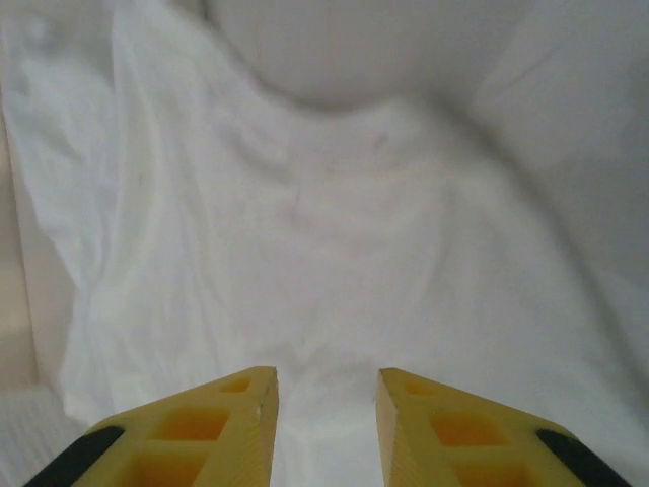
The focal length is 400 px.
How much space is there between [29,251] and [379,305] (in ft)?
1.85

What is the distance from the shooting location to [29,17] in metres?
0.33

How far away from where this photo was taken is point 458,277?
15.6cm

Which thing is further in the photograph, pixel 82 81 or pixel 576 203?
pixel 82 81

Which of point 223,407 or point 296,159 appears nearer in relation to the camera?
point 223,407

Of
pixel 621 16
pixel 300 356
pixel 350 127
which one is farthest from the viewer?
pixel 300 356

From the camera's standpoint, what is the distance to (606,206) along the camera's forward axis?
0.393ft

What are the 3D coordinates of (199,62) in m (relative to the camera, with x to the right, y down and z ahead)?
(-0.067, -0.099, 0.216)

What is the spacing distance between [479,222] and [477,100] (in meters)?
0.04

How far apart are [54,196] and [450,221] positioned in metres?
0.43

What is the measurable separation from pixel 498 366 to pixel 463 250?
49 mm

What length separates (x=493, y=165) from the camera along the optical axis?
13.7 centimetres

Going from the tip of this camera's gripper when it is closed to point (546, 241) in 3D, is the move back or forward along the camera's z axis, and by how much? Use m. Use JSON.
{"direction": "forward", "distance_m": 0.039}

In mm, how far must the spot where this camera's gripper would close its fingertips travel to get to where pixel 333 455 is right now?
169

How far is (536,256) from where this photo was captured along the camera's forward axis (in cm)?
13.6

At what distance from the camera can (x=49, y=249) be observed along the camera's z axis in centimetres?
48.3

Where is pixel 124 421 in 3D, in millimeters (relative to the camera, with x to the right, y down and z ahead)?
(-33, 30, 66)

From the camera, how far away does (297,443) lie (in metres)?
0.26

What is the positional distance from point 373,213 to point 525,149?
65mm

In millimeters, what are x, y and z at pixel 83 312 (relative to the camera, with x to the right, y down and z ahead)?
(-281, 82, 465)

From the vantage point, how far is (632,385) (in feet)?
0.42

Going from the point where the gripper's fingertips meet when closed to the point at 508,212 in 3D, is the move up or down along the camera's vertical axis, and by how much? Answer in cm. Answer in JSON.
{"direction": "up", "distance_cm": 4.4}

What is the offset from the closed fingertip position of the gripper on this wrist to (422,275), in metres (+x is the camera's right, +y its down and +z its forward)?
(0.040, -0.020, 0.072)

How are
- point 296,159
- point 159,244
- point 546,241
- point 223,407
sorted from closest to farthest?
point 223,407
point 546,241
point 296,159
point 159,244

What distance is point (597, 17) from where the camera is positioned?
10.9 centimetres

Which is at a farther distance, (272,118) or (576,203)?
(272,118)
